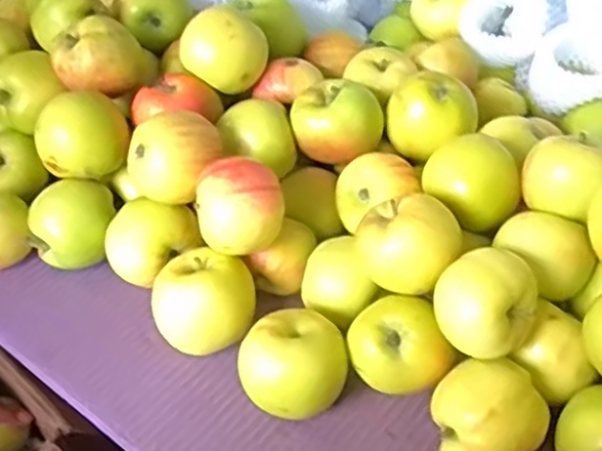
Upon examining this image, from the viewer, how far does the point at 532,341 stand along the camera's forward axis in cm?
41.7

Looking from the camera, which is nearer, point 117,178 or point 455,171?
point 455,171

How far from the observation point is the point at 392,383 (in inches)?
16.74

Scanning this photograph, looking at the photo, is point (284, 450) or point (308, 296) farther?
point (308, 296)

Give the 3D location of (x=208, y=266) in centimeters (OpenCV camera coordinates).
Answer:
(-6.1, 2.7, 47.0)

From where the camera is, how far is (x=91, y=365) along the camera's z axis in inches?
19.14

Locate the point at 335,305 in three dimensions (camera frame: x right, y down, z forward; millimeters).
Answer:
(23, 53, 476)

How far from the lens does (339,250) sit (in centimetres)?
46.5

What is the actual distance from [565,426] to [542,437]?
0.056ft

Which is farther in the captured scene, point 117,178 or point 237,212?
point 117,178

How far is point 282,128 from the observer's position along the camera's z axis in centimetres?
52.2

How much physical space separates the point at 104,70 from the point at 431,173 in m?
0.253

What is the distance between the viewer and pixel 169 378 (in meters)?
0.472

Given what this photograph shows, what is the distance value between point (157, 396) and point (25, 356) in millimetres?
107

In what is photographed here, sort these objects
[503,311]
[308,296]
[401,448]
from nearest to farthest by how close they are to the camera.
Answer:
1. [503,311]
2. [401,448]
3. [308,296]

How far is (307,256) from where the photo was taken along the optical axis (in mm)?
494

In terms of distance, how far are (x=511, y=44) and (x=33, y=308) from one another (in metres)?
0.459

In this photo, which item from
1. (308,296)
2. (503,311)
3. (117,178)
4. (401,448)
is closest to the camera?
(503,311)

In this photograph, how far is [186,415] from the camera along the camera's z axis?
1.477 ft

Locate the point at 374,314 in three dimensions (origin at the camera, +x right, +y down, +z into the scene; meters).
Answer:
(0.044, 0.054, 0.428)

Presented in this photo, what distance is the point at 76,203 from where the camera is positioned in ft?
1.695

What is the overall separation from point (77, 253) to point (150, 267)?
0.070m

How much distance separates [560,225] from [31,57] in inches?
16.63
